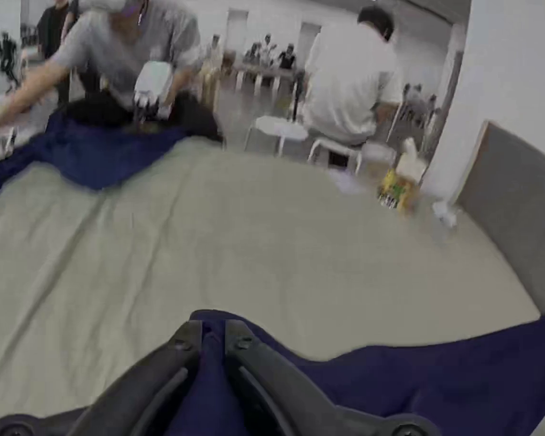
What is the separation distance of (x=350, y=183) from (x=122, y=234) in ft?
2.400

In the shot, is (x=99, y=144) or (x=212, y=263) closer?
(x=212, y=263)

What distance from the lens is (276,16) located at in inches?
263.40

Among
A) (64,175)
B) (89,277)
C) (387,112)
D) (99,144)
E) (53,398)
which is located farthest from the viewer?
(387,112)

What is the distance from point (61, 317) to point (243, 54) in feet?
28.538

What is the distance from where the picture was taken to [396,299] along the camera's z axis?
0.494 metres

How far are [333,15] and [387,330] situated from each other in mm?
9021

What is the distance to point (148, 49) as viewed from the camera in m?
0.827

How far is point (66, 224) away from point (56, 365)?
0.993 ft

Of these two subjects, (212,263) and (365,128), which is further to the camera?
(365,128)

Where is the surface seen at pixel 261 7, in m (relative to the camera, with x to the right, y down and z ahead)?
(0.014, -6.173, 6.483)

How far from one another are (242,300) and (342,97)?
1.080 m

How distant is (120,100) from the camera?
941mm

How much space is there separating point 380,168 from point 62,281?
110.57 inches

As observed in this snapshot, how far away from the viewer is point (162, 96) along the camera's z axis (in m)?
0.750

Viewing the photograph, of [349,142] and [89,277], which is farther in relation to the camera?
[349,142]

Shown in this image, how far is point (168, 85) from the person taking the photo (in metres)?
0.764

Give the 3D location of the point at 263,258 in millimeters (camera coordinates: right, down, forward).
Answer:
(-16, 75, 504)

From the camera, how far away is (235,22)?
6704 mm

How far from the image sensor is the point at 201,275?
1.418ft

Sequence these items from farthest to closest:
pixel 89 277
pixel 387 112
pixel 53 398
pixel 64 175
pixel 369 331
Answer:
pixel 387 112
pixel 64 175
pixel 369 331
pixel 89 277
pixel 53 398

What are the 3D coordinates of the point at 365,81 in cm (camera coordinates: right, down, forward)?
(44.6, -60.5, 111.3)

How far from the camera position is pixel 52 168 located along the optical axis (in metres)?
0.578
